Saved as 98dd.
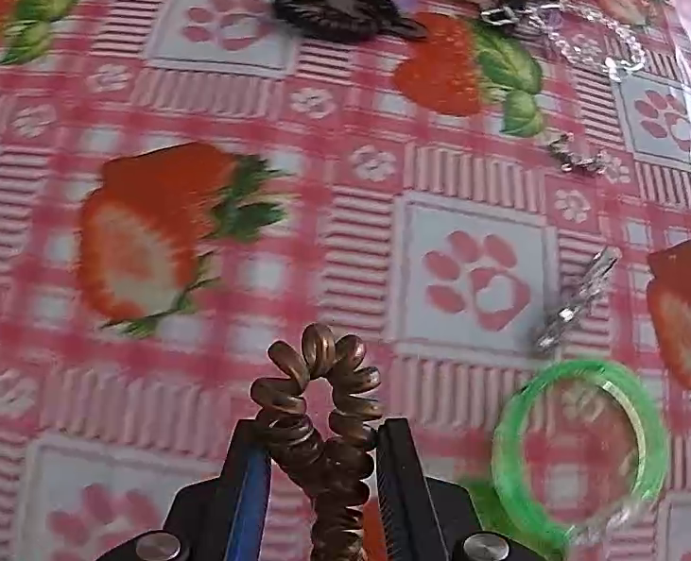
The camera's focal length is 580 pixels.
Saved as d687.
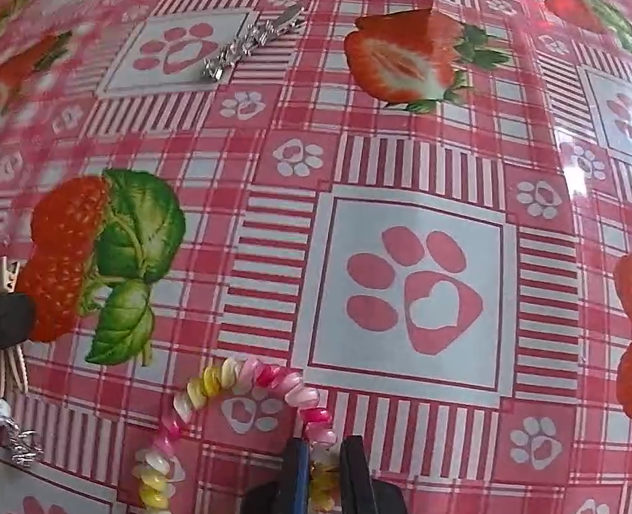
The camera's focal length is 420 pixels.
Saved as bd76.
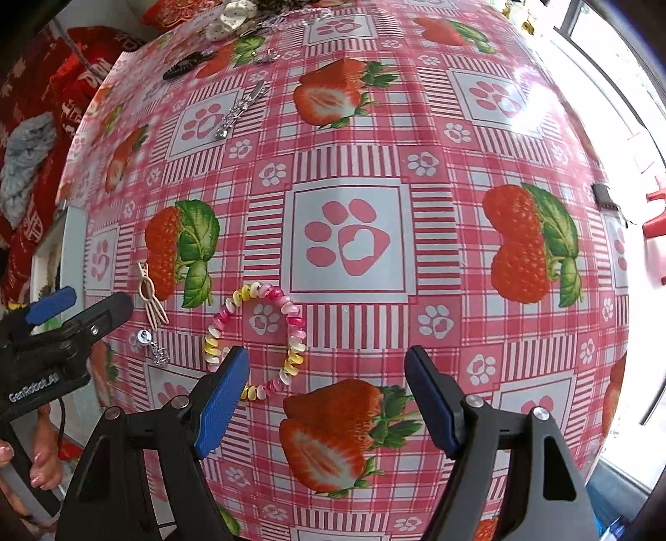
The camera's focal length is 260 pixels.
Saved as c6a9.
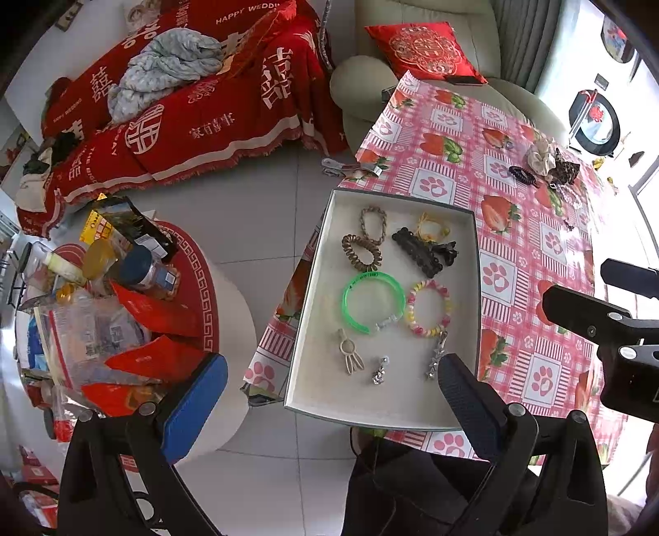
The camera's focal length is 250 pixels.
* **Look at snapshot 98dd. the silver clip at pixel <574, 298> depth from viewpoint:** 242 mm.
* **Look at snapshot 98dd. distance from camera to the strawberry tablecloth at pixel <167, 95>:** 251 mm.
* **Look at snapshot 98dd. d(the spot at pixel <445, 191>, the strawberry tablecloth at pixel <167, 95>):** 134 mm.
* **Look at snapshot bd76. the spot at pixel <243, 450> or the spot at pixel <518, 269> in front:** The spot at pixel <518, 269>.
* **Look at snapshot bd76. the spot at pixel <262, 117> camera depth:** 166 mm.
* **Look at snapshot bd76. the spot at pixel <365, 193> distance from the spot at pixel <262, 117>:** 109 mm.
